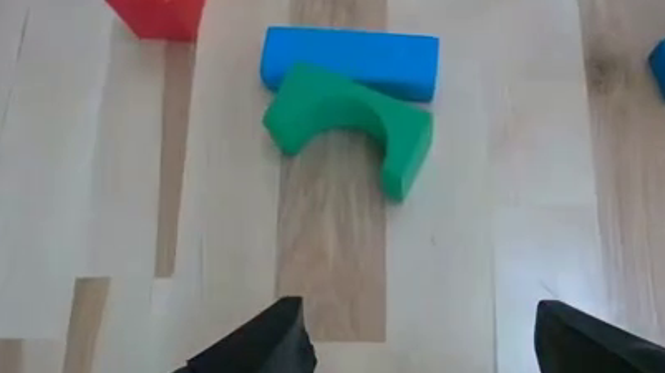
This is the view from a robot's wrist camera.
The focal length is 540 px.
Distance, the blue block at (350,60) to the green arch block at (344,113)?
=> 1.0 inches.
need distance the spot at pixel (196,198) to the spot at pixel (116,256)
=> 1.7 inches.
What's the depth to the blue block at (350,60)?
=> 9.2 inches.
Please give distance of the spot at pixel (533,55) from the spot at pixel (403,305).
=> 4.9 inches.
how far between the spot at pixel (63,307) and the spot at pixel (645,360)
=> 9.1 inches.
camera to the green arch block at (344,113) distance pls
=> 8.9 inches.
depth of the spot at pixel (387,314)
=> 8.3 inches.
